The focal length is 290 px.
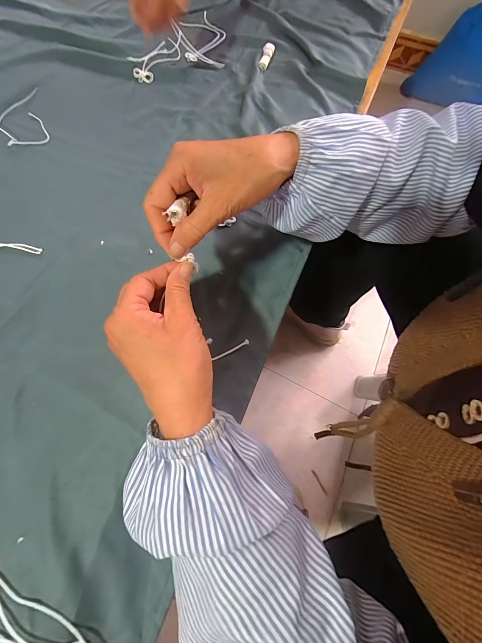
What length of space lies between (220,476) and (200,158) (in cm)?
21.0

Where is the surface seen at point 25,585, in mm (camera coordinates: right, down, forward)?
(-173, 207, 242)

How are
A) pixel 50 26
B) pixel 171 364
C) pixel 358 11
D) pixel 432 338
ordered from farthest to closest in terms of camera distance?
pixel 358 11 > pixel 50 26 > pixel 432 338 > pixel 171 364

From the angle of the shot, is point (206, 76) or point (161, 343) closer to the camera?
point (161, 343)

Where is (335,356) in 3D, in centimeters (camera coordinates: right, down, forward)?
(25.0, 8.9, 83.0)

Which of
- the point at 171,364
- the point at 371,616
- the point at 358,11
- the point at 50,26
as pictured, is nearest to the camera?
the point at 171,364

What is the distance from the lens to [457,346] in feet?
0.775

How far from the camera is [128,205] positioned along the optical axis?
0.366 meters

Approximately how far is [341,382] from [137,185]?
0.687m

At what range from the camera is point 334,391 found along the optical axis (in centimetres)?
80.6

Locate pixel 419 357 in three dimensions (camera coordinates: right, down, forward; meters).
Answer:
(0.153, 0.029, 0.272)

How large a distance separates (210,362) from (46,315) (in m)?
0.231

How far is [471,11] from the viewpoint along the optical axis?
0.950 metres

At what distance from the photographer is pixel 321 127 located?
0.725ft

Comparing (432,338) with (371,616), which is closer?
(371,616)

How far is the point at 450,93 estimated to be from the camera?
1181 mm

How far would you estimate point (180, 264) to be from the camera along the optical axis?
0.236 meters

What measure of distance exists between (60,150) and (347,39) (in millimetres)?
567

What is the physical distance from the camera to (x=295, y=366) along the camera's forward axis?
81.6cm

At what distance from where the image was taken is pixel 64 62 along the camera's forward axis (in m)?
0.457

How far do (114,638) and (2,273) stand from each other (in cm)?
36.9

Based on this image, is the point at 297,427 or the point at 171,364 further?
the point at 297,427

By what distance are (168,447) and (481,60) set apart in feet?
5.342
